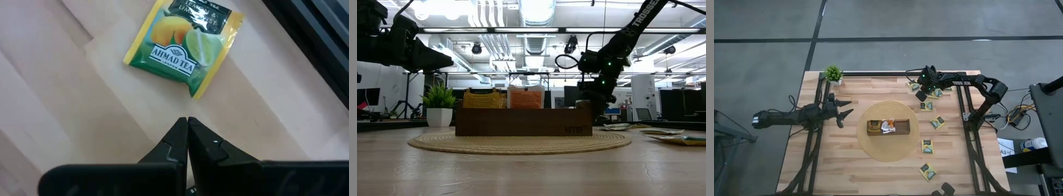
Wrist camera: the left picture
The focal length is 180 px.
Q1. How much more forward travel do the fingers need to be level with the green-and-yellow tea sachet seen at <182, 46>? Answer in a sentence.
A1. For the fingertips to be even with the green-and-yellow tea sachet seen at <182, 46>, the arm must advance 0.038 metres.

